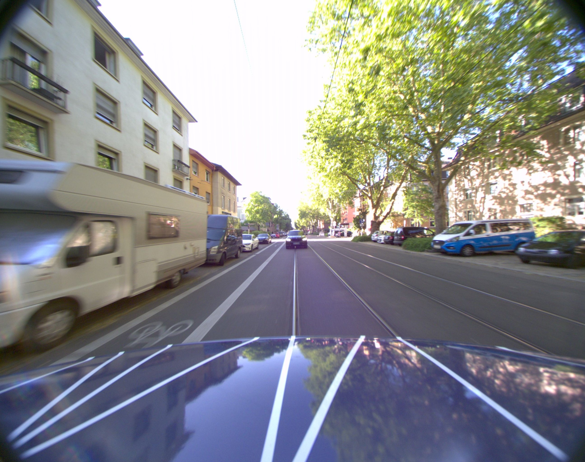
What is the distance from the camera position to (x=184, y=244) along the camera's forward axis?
637cm

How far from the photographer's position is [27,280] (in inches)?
109

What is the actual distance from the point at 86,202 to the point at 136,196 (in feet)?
3.58

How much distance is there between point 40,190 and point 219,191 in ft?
83.9

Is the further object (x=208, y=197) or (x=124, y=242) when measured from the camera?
(x=208, y=197)

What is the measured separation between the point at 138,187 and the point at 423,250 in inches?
628

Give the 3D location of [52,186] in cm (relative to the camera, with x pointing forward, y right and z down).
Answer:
(278, -327, -63)

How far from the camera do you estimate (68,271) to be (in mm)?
3125

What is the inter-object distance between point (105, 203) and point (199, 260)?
4.13 meters

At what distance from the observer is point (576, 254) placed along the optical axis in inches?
297

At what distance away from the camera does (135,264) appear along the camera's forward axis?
172 inches

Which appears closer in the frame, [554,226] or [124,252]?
[124,252]

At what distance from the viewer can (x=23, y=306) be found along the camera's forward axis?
105 inches

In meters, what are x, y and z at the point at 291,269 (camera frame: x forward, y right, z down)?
(9.02, -0.08, 1.60)

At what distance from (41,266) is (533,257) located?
14270mm

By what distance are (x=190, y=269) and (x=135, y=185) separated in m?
3.39

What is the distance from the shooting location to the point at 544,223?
16.0 meters

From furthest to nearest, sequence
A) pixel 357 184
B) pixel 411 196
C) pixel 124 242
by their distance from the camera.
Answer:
pixel 411 196, pixel 357 184, pixel 124 242

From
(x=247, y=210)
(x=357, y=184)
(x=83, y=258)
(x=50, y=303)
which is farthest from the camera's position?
(x=247, y=210)

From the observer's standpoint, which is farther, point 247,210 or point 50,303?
point 247,210

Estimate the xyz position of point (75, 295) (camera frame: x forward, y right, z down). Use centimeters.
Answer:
(327, -347, 99)

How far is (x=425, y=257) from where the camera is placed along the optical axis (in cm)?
1268

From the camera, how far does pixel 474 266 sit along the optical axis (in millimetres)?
9561
